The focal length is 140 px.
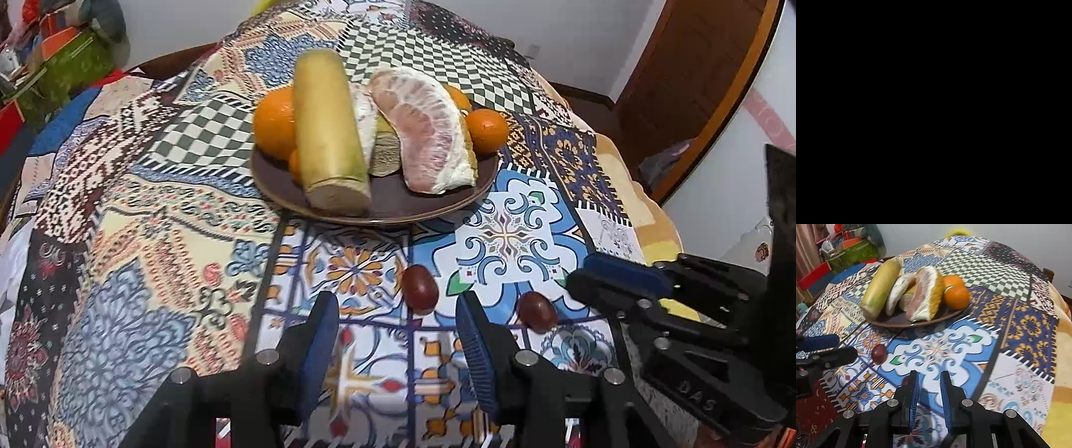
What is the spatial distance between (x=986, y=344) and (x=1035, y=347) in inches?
3.28

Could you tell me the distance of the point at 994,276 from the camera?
309mm

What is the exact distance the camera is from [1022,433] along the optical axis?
0.050m

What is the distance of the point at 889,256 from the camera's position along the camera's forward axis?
1.498 metres

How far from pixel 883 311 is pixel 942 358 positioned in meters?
0.138

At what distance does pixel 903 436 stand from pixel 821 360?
0.332ft

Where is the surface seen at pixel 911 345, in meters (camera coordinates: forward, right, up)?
(0.192, -0.030, -0.012)

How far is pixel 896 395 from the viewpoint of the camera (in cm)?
8.6

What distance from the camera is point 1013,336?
181 mm

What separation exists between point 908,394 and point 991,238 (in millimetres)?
1413

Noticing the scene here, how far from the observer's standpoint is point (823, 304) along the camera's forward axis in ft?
1.117

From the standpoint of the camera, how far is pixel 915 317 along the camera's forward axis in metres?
0.197

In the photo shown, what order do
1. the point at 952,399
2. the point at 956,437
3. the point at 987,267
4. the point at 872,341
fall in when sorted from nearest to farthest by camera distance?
the point at 952,399 < the point at 956,437 < the point at 872,341 < the point at 987,267

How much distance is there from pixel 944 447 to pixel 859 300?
1.044 feet

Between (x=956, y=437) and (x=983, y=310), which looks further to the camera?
(x=983, y=310)

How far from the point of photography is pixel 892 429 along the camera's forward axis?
0.062 metres

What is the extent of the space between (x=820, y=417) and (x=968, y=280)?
0.376 metres

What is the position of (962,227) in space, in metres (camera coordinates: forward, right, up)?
(1.020, 0.268, 0.992)

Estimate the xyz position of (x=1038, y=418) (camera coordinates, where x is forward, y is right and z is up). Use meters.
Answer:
(0.111, 0.121, -0.092)

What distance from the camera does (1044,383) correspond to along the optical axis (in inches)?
5.36

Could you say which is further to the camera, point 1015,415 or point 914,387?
point 914,387

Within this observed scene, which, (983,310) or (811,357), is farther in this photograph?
(983,310)

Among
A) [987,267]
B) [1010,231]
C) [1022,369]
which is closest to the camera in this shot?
[1022,369]
